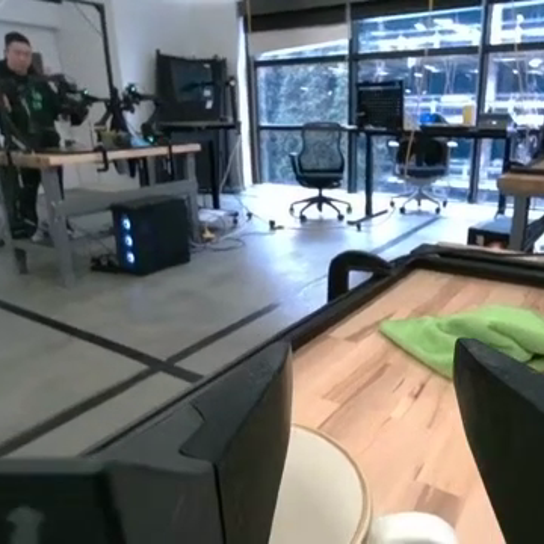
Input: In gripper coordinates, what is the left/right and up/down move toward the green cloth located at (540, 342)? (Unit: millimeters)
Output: Move the gripper 197 mm to the right and 166 mm down.
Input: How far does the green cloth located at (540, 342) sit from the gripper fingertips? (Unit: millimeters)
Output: My estimate: 417 mm.
